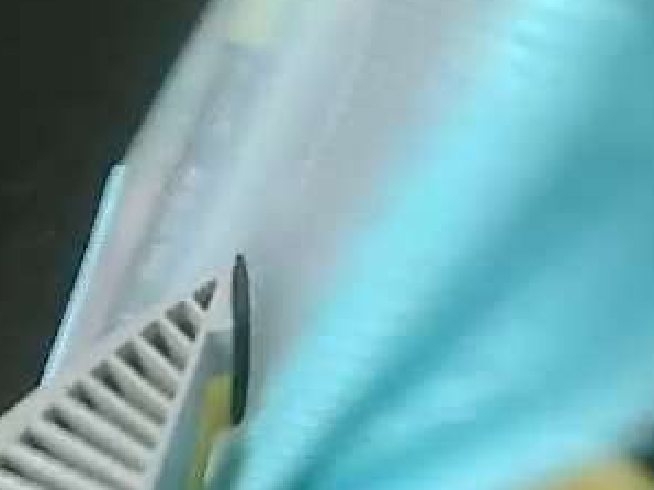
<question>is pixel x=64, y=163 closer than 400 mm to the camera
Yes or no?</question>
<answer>Yes.</answer>
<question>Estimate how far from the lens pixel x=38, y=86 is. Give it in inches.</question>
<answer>13.0</answer>
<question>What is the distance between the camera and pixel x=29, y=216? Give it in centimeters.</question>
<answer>29.8</answer>
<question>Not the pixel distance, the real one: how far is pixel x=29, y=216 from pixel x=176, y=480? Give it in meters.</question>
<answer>0.216</answer>
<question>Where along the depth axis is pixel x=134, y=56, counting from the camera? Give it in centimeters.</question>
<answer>33.3</answer>
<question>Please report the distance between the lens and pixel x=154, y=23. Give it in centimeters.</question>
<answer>34.2</answer>
